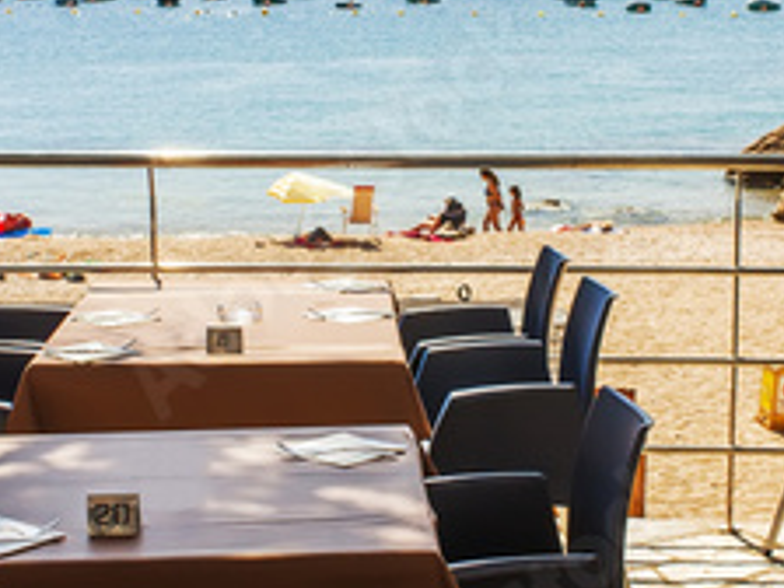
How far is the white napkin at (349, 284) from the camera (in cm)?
554.1
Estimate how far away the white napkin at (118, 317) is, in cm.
507.2
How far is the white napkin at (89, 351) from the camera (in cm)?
463.5
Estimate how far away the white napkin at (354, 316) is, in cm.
506.2
